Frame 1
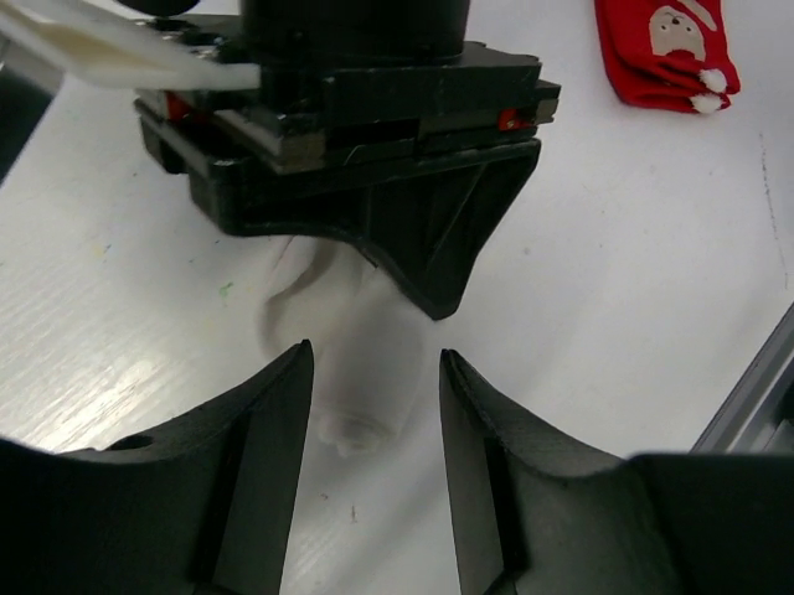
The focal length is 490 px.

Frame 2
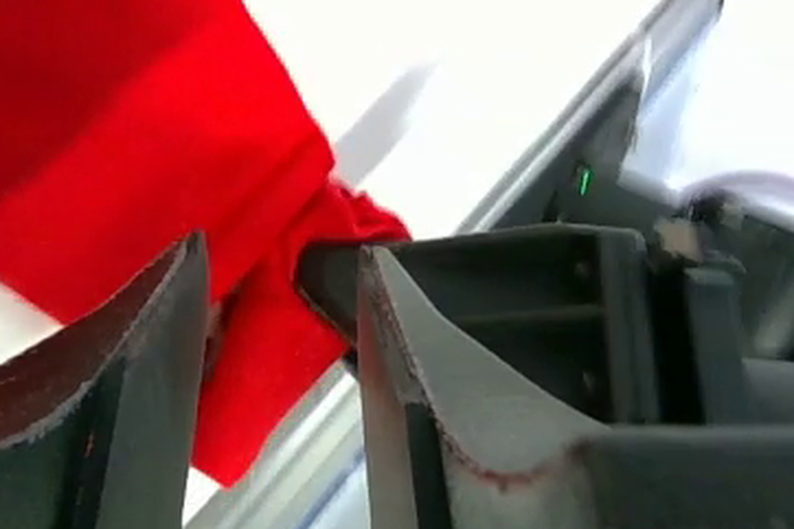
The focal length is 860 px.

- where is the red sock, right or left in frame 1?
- Right
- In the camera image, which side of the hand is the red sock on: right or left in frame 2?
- Left
